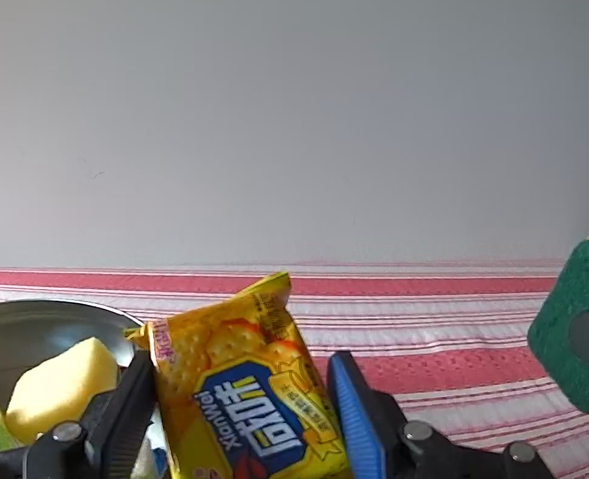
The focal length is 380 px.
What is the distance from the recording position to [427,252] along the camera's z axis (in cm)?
52.2

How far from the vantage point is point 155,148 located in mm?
452

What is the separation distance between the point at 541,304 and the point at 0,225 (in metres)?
0.783

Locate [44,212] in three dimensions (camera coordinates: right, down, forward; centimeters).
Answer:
(-36.5, -4.7, 46.1)

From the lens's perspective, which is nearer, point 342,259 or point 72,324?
point 72,324

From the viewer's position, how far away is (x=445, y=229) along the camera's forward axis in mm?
513

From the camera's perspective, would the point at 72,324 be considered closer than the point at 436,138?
Yes

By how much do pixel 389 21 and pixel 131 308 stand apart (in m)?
0.478

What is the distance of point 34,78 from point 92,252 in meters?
0.279

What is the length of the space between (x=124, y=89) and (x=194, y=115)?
104 mm

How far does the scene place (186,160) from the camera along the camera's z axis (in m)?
0.460

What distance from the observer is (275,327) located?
116 mm

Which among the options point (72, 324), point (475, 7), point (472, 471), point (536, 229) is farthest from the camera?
point (536, 229)

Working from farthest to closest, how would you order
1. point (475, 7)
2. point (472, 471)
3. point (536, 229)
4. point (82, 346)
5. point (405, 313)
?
point (536, 229), point (475, 7), point (405, 313), point (82, 346), point (472, 471)

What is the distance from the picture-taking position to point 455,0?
1.367 feet

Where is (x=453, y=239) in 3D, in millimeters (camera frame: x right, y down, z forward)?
(237, -3, 519)

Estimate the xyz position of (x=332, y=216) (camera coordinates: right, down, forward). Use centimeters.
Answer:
(5.1, -3.0, 49.6)

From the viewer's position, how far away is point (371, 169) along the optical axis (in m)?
0.481

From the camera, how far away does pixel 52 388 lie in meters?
0.151

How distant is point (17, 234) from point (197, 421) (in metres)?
0.550

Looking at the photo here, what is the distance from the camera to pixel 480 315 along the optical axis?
370 mm

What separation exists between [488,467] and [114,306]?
391 millimetres

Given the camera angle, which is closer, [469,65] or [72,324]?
[72,324]
